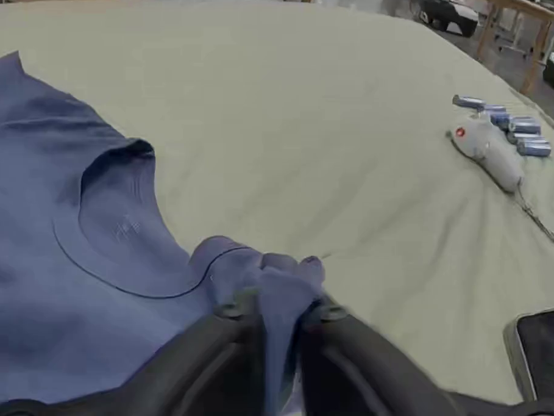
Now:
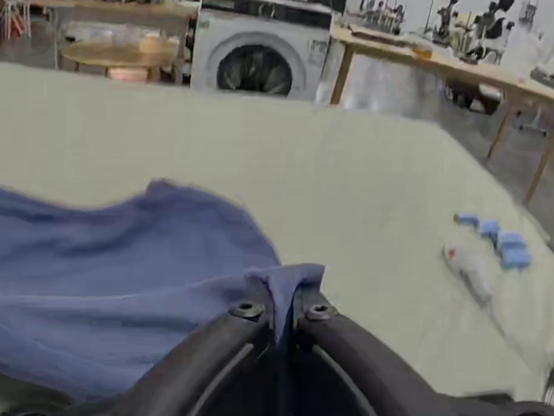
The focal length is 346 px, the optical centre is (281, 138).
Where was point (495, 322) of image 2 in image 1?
[530, 215]
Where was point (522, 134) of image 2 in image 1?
[501, 55]
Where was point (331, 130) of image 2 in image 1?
[303, 23]
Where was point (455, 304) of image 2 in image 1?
[478, 193]
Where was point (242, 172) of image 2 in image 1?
[193, 61]
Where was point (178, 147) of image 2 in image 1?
[118, 46]
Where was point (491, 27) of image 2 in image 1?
out of view
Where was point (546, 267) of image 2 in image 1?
out of view
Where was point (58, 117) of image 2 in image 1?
out of view
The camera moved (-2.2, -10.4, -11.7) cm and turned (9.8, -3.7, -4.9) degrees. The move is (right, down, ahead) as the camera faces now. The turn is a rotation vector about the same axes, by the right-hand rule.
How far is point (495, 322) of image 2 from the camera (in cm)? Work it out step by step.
Same point in image 1: (530, 215)
Lens distortion: too large to triangulate
Estimated depth ≈ 39.1 cm
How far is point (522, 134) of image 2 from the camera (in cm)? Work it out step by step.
Same point in image 1: (501, 55)
Lens distortion: too large to triangulate
Estimated depth ≈ 359.6 cm
